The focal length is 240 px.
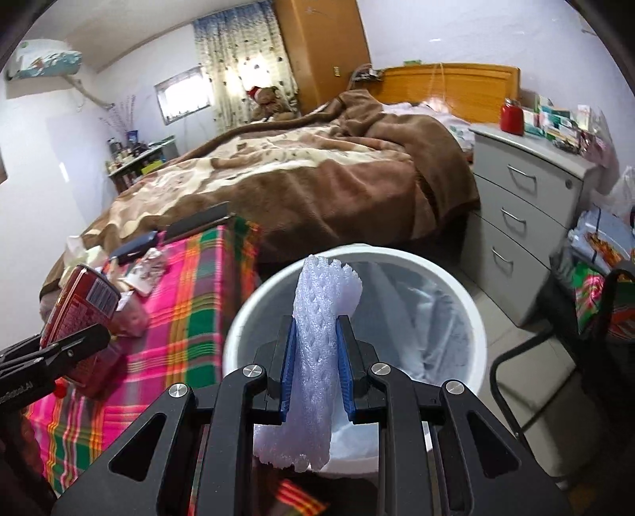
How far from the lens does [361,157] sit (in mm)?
709

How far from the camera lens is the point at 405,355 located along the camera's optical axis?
1.009ft

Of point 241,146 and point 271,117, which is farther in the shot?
point 271,117

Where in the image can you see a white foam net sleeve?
(317, 349)

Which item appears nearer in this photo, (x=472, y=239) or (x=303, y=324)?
(x=303, y=324)

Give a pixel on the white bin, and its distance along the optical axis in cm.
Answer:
(472, 317), 18.2 cm

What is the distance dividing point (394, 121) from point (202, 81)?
7.595 ft

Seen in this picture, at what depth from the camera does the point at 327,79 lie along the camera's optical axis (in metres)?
1.554

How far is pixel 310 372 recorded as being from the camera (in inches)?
3.81

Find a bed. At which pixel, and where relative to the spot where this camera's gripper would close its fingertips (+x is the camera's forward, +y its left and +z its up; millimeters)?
(298,170), offset (547, 38, 309)

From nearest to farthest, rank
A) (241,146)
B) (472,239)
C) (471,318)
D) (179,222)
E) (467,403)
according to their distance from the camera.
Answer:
1. (467,403)
2. (471,318)
3. (179,222)
4. (472,239)
5. (241,146)

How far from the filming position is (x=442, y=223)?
0.667m

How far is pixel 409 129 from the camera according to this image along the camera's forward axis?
644 millimetres

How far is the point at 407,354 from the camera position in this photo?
30.5cm

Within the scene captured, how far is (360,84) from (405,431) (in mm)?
2087

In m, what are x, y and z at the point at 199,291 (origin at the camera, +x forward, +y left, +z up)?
(0.302, 0.149, -0.036)

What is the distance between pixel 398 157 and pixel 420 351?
603 millimetres

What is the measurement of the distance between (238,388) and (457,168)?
2.581 feet

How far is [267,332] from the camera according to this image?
26.0 cm

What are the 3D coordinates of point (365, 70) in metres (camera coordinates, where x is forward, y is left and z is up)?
(1.429, -0.426, 1.506)
